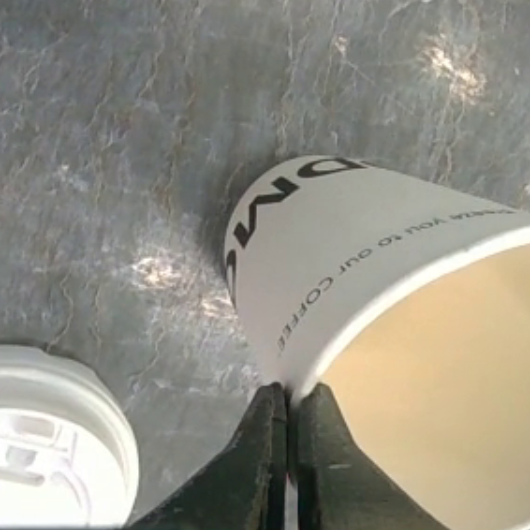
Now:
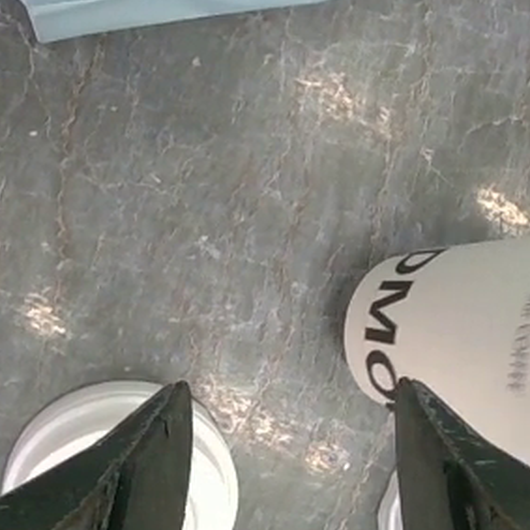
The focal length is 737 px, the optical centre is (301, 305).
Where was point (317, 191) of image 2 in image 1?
[204, 100]
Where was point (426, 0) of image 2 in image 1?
out of view
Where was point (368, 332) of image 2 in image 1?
moved
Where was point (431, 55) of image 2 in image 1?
out of view
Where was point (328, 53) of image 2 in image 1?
out of view
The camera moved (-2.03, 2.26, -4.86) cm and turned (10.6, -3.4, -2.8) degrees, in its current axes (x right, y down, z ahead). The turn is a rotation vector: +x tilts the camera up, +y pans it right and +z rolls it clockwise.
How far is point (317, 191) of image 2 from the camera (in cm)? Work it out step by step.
In image 1: (204, 100)
Lens distortion: small
Without the rotation = (204, 100) rotated by (-10.6, 3.4, 2.8) degrees = (257, 239)
Parallax in x = 257 - 317 = -60 px
Pixels from centre = 257 - 301 = -44 px
Depth = (focal length * move right - pixels from centre * move ahead) / parallax = (737 * (-2.03) - (-44) * (-4.86)) / (-60) = (-1496.11 - 213.84) / (-60) = -1709.95 / (-60) = 28.5 cm
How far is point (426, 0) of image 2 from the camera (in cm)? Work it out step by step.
In image 1: out of view, so can't triangulate
Depth ≈ 28.1 cm
